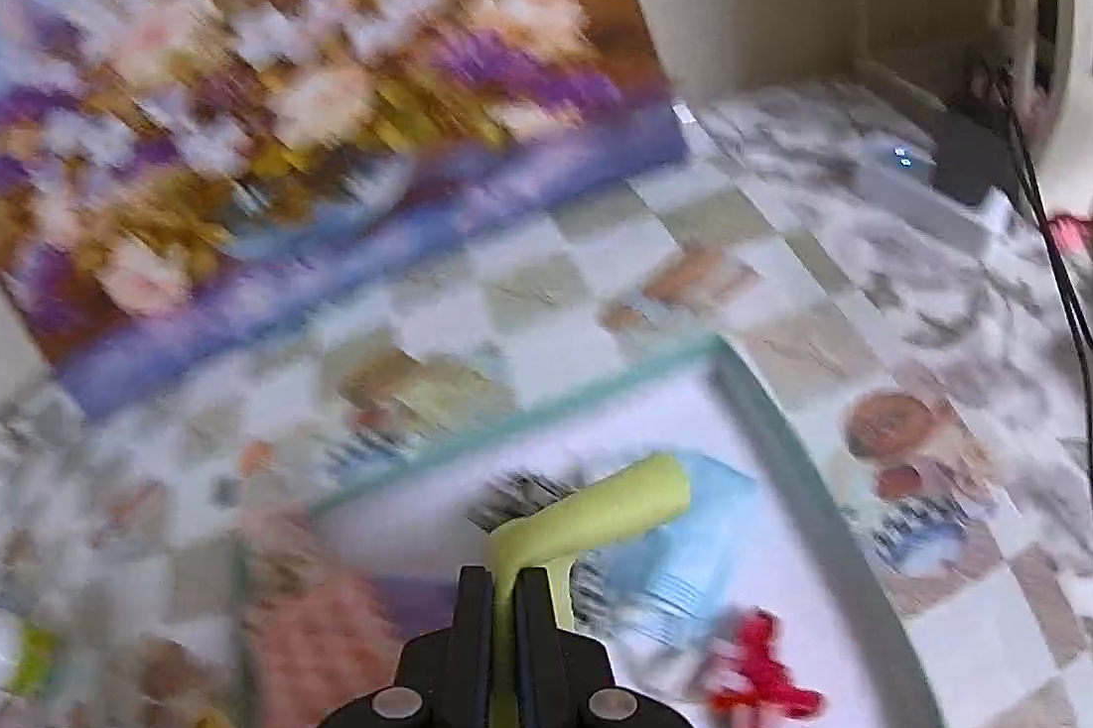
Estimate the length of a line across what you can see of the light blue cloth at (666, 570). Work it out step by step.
Actual size ≈ 8.5 cm
Edge pixels: (640, 632), (714, 459)
Size in pixels = √((714 − 640)² + (632 − 459)²) = 188 px
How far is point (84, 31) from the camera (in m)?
0.309
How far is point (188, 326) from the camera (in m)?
0.464
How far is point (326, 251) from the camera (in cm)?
44.3
